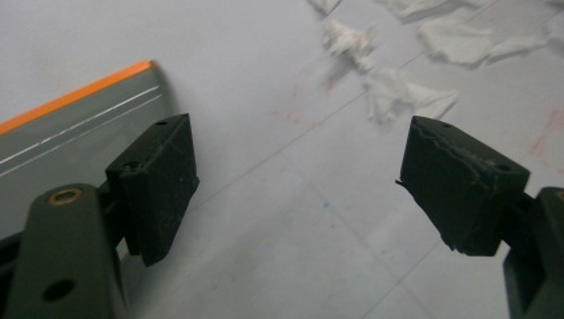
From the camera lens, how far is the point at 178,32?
228mm

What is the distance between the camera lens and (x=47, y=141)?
0.581 ft

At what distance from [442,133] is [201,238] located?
118 millimetres

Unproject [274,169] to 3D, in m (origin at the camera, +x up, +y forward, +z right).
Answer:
(-0.006, 0.166, -0.004)

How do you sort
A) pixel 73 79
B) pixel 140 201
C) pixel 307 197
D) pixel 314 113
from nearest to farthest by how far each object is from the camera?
pixel 140 201 < pixel 307 197 < pixel 314 113 < pixel 73 79

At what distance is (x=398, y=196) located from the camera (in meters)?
0.16

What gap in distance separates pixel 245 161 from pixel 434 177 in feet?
0.35

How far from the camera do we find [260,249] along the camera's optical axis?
14.4cm

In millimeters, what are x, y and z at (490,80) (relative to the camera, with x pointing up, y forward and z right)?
(54, 193, 140)

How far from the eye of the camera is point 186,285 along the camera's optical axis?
137 mm

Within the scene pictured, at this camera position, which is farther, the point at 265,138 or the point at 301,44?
the point at 301,44

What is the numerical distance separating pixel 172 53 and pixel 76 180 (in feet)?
0.36

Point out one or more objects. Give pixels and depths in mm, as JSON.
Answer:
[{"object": "scraps", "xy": [399, 96], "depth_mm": 188}, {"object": "dustpan", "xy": [73, 136], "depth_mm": 179}]

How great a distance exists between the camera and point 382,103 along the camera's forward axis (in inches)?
7.34

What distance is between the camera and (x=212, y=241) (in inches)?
5.79

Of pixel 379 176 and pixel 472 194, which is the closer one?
pixel 472 194

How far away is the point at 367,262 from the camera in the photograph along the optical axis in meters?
0.14

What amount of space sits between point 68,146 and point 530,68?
307 mm
